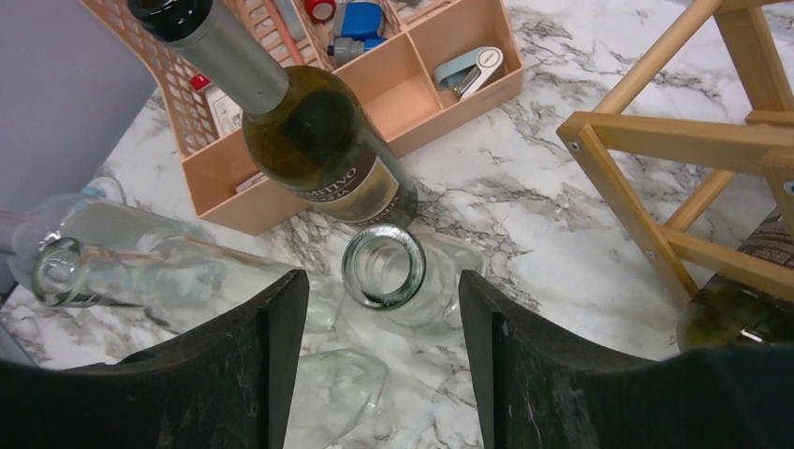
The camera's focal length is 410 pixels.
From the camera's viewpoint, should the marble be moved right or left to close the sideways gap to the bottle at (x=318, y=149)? left
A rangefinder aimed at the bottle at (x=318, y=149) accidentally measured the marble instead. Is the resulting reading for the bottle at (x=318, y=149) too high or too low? too high
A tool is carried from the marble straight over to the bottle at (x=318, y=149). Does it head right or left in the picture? left
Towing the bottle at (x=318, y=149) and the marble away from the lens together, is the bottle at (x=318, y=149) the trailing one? yes
